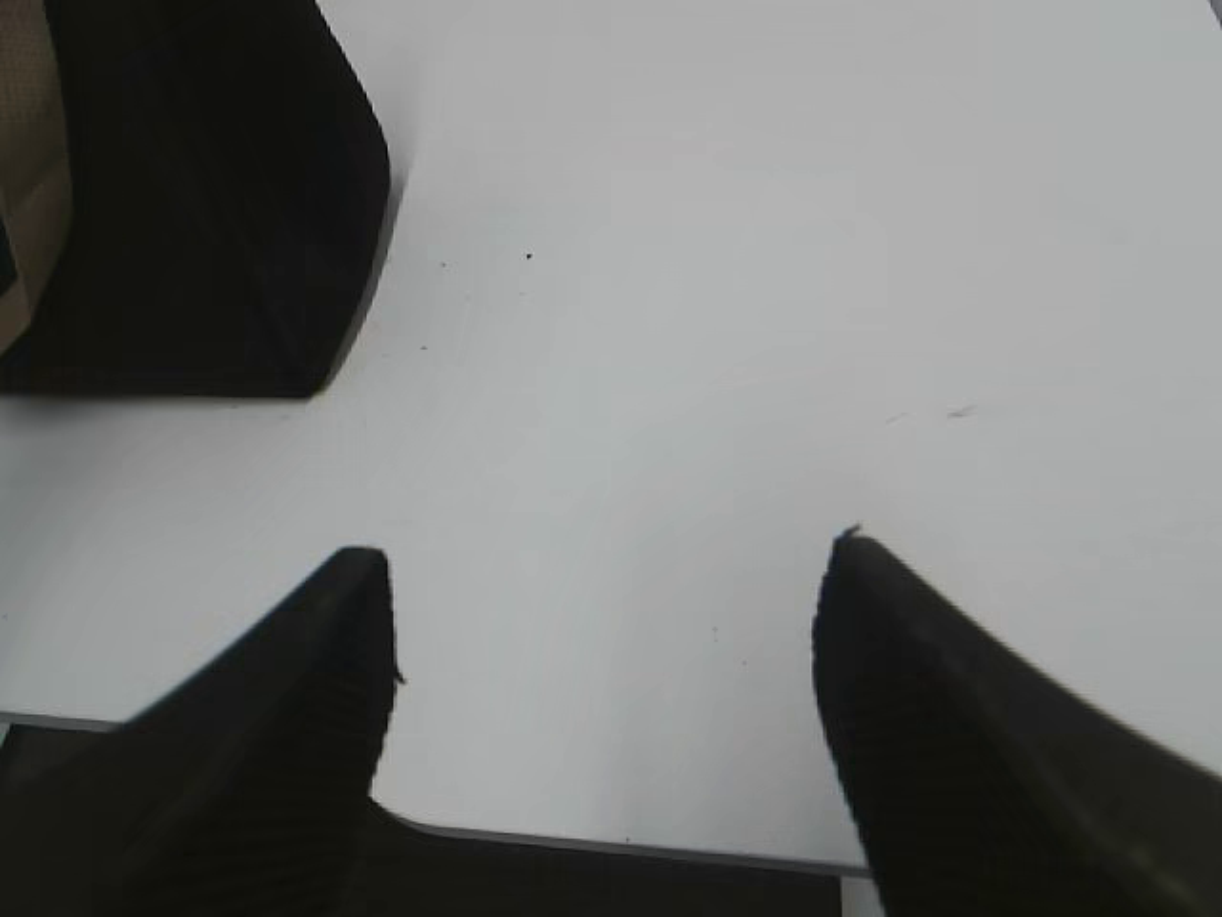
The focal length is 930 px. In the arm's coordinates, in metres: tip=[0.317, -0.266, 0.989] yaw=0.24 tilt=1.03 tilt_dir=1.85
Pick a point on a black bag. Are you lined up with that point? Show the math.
Black bag: pixel (193, 191)
Going straight down, the gripper lands at: (648, 890)
Gap right in the image ~ -0.150 m
Gap up in the image ~ 0.213 m
Image right, in the arm's axes = (cos(yaw), sin(yaw)) = (cos(0.24), sin(0.24)) = (0.971, 0.238)
Image up, in the arm's axes = (-sin(yaw), cos(yaw)) = (-0.238, 0.971)
Move = gap right * image right + gap up * image up = -0.150 * (0.971, 0.238) + 0.213 * (-0.238, 0.971) = (-0.196, 0.171) m
Target = tip + move = (0.317, -0.266) + (-0.196, 0.171) = (0.121, -0.095) m
Length of the move = sqrt((-0.196)**2 + 0.171**2) = 0.260 m
Lined up (within 0.02 m)? 0.260 >= 0.02, so no
